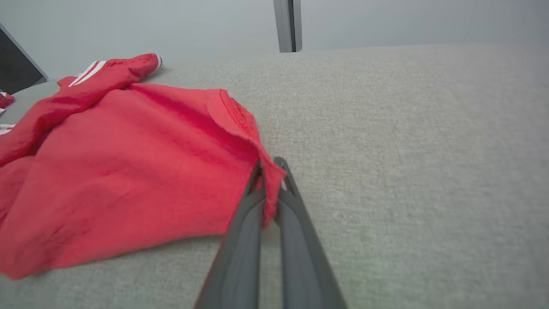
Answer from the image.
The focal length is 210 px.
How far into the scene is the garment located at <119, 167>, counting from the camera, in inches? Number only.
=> 5.8
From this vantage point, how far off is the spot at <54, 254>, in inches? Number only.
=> 4.8
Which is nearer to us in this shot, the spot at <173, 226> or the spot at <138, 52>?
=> spot at <173, 226>
